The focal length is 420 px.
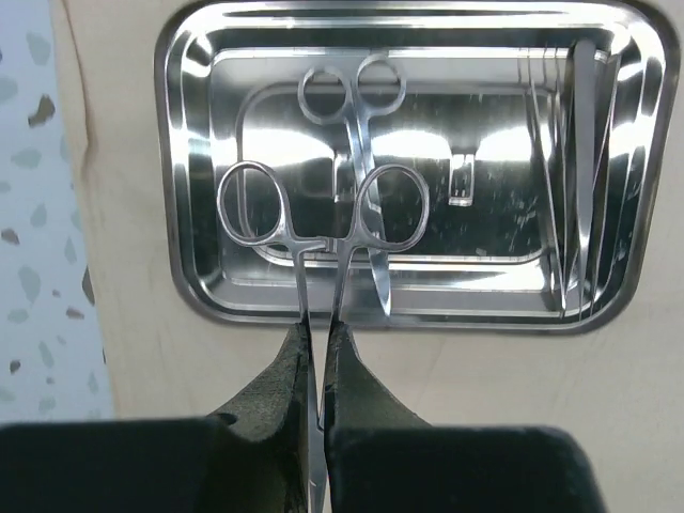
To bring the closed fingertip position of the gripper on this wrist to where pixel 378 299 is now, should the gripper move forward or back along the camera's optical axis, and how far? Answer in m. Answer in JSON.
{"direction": "forward", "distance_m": 0.083}

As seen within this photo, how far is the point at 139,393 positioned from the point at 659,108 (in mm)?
326

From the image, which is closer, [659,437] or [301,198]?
[301,198]

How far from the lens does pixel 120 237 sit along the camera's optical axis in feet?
0.76

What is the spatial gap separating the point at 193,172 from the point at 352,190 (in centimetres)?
8.5

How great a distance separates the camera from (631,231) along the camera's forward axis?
213mm

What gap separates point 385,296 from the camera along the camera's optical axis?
231mm

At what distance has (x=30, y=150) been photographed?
22.6 centimetres

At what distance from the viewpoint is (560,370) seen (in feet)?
0.78

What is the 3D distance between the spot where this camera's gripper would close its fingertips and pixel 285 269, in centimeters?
8.9

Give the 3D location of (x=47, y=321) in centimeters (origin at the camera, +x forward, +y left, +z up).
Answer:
(25.2, 18.4, -3.7)

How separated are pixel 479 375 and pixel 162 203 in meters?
0.20

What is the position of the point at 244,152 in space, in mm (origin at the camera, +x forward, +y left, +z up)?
(217, 55, 56)

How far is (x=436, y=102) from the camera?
0.673 ft

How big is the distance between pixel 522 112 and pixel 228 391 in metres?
0.23

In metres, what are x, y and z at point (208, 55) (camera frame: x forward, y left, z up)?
(0.205, 0.070, 0.102)

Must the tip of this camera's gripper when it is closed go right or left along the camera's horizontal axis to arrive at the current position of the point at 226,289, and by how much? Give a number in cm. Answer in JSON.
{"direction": "left", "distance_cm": 6.2}

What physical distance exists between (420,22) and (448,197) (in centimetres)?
8.4

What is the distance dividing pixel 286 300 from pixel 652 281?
199 millimetres

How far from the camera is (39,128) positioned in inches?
8.77

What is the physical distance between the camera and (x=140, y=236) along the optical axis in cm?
23.2

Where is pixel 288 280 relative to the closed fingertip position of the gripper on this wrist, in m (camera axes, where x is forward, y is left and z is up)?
(0.084, 0.026, 0.013)

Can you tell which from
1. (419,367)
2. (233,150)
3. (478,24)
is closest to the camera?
(478,24)

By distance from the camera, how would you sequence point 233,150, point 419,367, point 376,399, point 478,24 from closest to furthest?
1. point 376,399
2. point 478,24
3. point 233,150
4. point 419,367

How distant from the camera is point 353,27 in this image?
0.20 m

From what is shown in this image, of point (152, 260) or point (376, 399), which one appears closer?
point (376, 399)
